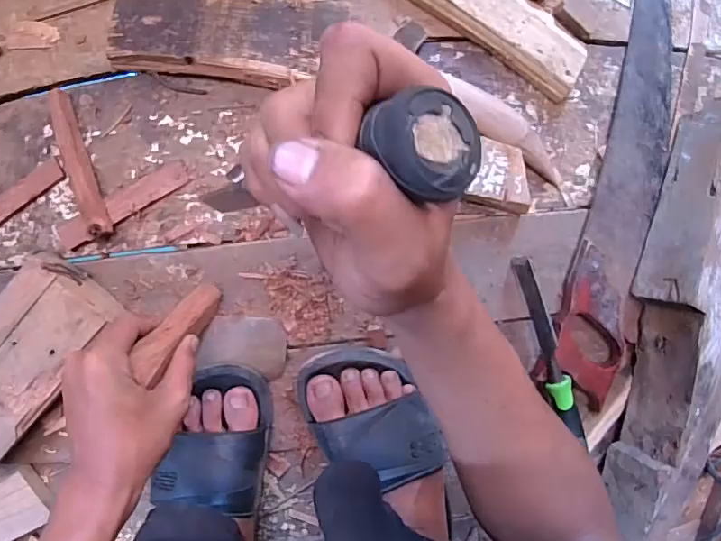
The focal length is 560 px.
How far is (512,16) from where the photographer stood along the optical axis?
48.9 cm

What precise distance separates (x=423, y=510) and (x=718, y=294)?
0.35 meters

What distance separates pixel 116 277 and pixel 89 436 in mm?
194

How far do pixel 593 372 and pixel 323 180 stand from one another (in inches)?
18.89

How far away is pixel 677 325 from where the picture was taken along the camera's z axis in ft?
1.61

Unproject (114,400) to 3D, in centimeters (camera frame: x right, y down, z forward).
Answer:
(-16.1, 8.6, 33.4)

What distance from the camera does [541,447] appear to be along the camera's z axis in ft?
0.95

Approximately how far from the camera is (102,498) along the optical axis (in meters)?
0.32

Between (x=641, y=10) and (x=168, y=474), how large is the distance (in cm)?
70.3

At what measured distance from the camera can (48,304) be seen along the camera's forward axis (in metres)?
0.43

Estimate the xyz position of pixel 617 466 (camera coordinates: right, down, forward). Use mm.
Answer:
(285, 204, 527)

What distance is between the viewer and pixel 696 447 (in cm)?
46.5

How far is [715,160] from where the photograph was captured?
46.8 cm

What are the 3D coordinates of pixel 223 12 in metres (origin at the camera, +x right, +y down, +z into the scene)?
(-0.117, -0.237, 0.456)

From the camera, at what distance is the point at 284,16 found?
1.518 ft

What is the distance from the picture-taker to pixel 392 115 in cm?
16.5
